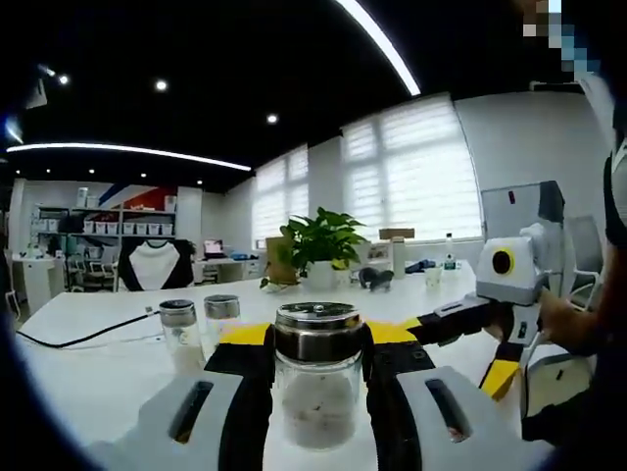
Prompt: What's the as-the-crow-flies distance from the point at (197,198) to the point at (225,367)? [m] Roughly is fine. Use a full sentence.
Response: The point at (225,367) lies at a distance from the point at (197,198) of about 5.4 m.

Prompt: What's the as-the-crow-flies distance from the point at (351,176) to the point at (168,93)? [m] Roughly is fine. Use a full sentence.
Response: The point at (168,93) lies at a distance from the point at (351,176) of about 2.9 m.

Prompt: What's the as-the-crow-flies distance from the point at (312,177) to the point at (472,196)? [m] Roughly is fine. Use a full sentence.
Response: The point at (472,196) lies at a distance from the point at (312,177) of about 2.3 m.

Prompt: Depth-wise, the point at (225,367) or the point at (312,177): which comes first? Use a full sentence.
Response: For the point at (225,367) versus the point at (312,177), closer to the camera is the point at (225,367).

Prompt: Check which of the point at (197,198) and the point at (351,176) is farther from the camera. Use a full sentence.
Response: Of the point at (197,198) and the point at (351,176), the camera is farther from the point at (197,198).

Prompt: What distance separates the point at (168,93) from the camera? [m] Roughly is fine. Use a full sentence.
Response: The depth at the point at (168,93) is 1.7 m.

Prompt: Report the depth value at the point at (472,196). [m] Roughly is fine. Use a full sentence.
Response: The point at (472,196) has a depth from the camera of 1.7 m.

